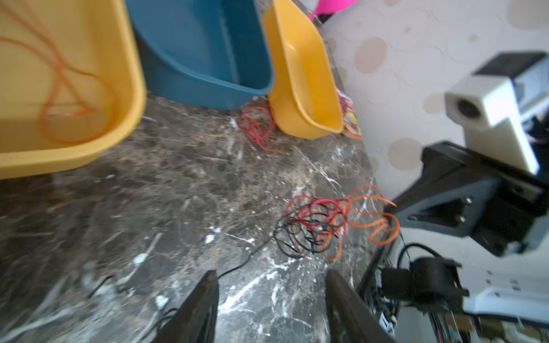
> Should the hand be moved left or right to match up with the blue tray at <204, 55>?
left
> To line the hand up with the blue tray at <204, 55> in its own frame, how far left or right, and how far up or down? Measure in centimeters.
left by 8.8 centimeters; up by 10.3 centimeters
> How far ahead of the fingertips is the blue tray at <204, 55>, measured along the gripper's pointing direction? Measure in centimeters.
~24.3 centimeters
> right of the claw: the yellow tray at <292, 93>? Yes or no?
yes
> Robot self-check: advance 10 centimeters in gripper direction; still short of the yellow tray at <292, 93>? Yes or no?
yes
